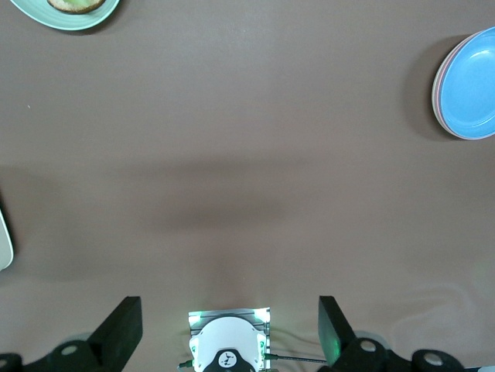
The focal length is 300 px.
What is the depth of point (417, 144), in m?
0.617
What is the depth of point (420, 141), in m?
0.615
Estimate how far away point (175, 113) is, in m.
0.556
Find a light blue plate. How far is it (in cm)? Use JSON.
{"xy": [468, 84], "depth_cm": 57.9}
